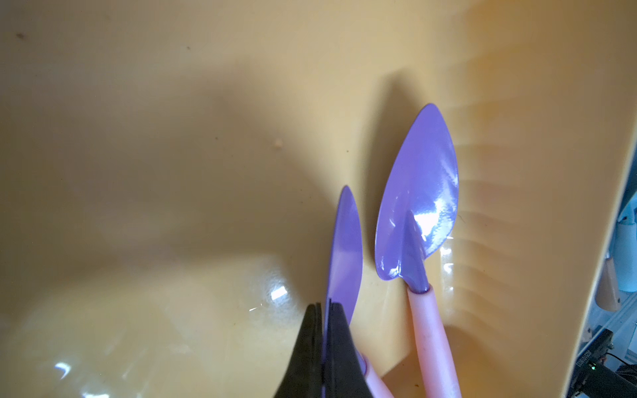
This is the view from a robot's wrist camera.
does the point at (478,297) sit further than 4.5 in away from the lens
yep
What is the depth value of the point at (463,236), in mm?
162 mm
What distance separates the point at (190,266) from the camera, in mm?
95 mm
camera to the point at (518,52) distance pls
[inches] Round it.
4 in
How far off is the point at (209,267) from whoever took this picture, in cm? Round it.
10 cm
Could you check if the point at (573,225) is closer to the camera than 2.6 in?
nope
